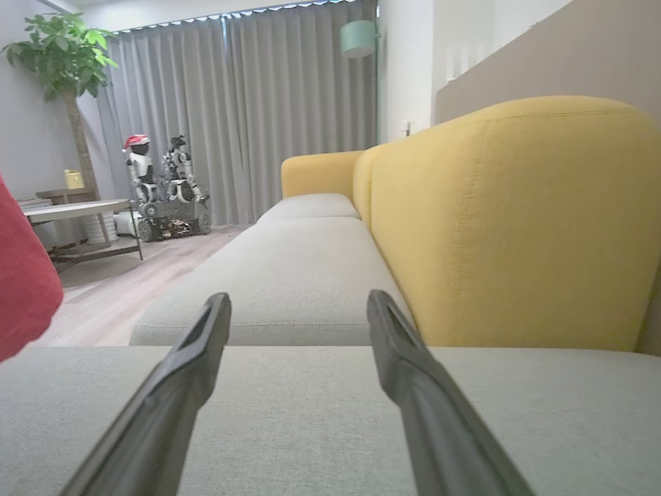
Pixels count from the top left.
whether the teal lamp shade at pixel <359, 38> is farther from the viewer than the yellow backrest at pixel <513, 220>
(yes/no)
yes
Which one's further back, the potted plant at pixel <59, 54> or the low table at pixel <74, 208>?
The potted plant is the more distant one.
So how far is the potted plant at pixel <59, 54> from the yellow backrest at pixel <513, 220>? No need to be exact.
Roughly 3.54m in a straight line.
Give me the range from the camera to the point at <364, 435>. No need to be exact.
It's 0.28m away.
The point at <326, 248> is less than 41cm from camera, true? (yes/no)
no
